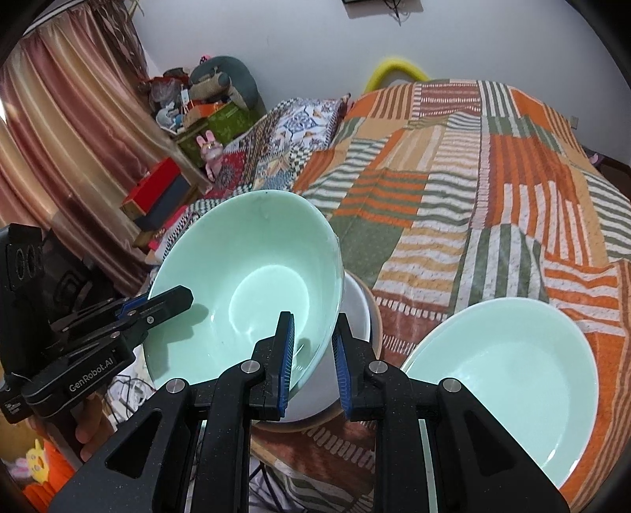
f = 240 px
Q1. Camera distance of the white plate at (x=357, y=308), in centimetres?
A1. 17.7 centimetres

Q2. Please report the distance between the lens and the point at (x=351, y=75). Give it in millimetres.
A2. 1125 millimetres

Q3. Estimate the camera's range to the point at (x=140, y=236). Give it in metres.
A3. 0.891 metres

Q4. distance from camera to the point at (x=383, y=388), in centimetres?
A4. 6.8 centimetres

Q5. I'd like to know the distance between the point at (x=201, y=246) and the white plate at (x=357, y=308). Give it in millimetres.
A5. 130 millimetres

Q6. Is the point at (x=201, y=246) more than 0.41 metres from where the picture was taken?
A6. no

